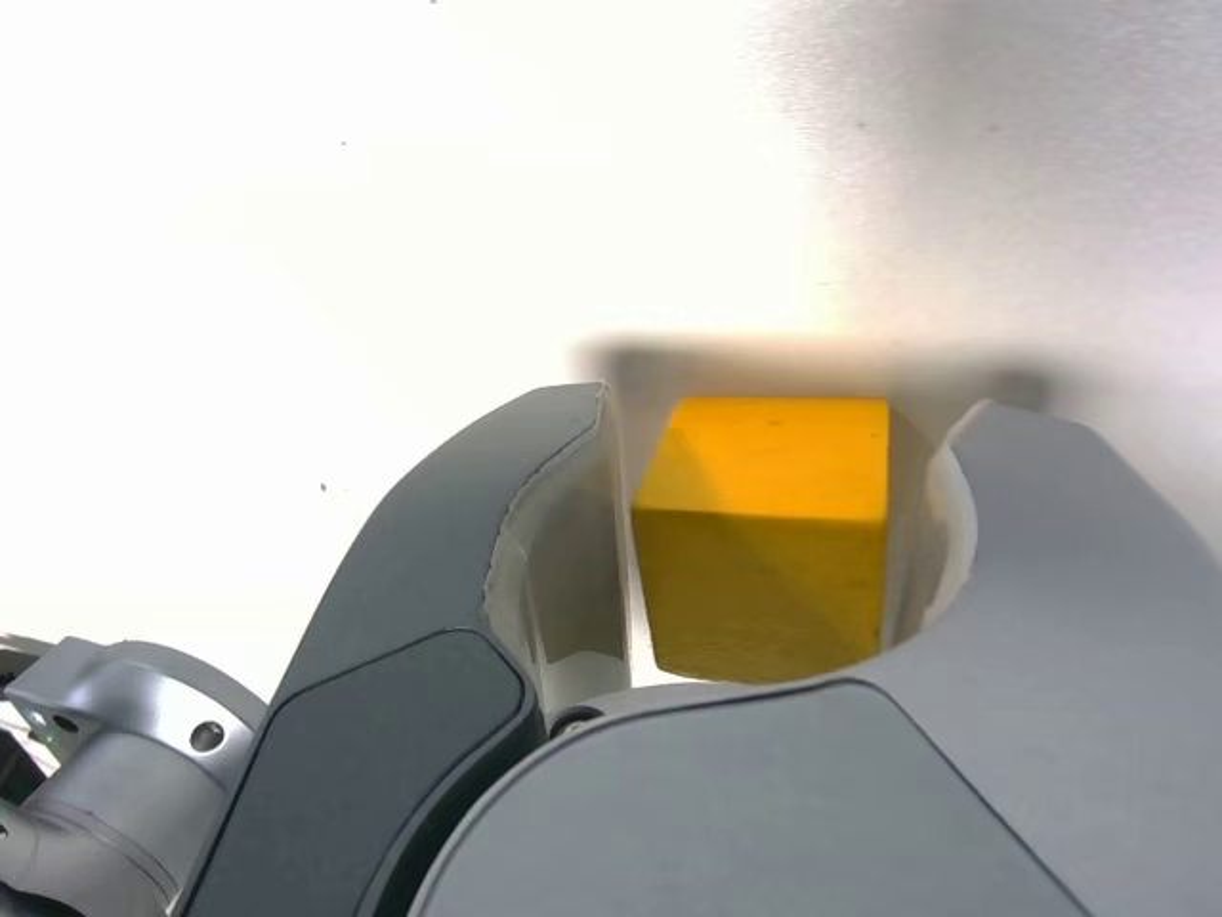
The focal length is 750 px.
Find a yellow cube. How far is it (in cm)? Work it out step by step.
Position in the image: (760, 497)
Endpoints: (636, 540), (884, 540)
Size in the image = 884 − 636 = 248 px
Real size ≈ 3.8 cm
Depth = focal length × real size / size in the image = 750 × 3.8 / 248 = 11.5 cm
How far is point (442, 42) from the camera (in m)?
0.130
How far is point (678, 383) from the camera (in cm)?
15.3
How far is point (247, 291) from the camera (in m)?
0.176
